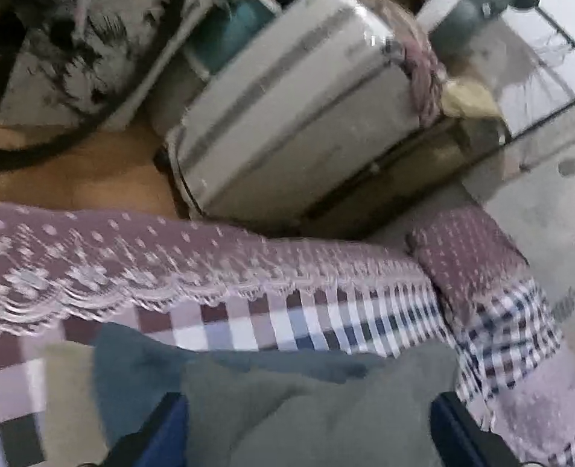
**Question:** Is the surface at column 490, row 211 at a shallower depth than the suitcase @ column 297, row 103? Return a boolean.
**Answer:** false

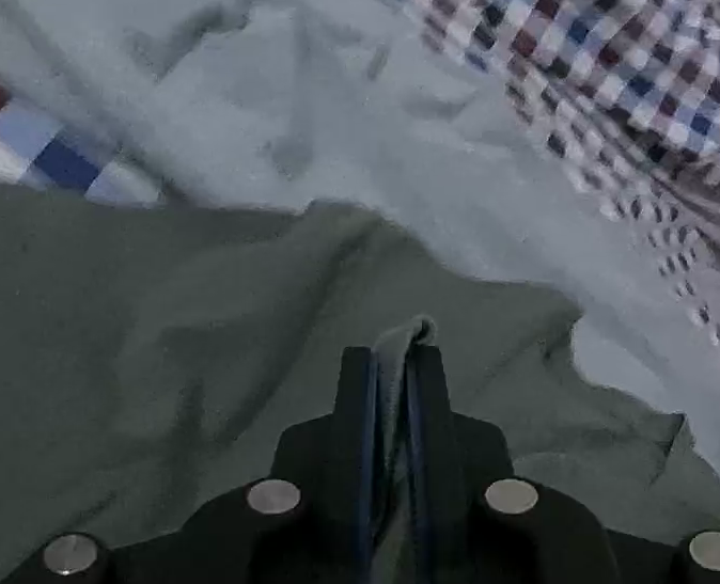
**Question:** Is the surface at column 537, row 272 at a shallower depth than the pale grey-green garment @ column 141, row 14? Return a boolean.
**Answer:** false

